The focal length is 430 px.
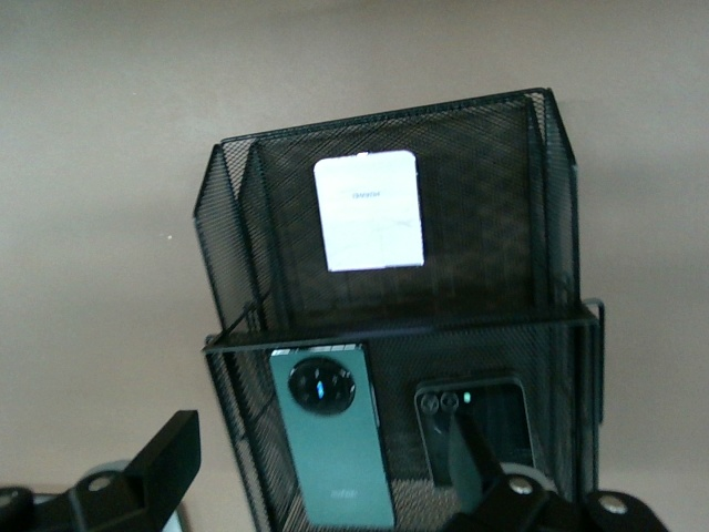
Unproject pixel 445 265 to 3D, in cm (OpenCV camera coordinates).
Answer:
(8.2, -0.2, 39.9)

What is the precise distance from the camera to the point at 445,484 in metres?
0.36

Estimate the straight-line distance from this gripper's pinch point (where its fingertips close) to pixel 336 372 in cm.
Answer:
13.4

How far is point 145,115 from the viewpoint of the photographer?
404mm

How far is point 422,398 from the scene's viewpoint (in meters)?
0.34

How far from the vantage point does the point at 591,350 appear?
0.26 meters

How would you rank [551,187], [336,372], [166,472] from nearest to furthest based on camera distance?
[166,472], [336,372], [551,187]

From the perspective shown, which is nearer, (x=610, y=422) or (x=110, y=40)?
(x=110, y=40)

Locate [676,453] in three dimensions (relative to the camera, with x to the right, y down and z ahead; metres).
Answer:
(0.313, 0.183, 0.417)

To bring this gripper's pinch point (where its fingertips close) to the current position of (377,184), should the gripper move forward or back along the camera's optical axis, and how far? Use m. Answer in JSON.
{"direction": "forward", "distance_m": 0.148}

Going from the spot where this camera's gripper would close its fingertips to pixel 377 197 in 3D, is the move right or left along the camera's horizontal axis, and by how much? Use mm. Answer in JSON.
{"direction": "right", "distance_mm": 25}

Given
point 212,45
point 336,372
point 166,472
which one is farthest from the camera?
point 212,45

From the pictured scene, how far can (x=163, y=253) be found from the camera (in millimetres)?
441

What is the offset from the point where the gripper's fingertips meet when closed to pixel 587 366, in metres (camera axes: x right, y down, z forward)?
(0.155, 0.002, 0.103)

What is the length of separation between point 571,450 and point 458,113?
27.5 centimetres

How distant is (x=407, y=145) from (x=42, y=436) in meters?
0.57

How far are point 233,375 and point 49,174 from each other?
30.6 cm

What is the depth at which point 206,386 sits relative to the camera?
0.48 m

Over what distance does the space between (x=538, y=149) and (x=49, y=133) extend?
18.29 inches

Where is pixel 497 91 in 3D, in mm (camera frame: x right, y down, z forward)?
(116, -146, 353)

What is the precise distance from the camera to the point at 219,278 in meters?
0.32

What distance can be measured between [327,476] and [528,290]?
0.24 meters

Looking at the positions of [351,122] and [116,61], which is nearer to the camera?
[351,122]

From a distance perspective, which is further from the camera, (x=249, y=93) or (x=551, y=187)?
(x=249, y=93)

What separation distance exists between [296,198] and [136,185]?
16.5cm

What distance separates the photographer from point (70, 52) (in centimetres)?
39.7

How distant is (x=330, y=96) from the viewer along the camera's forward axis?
0.37 metres
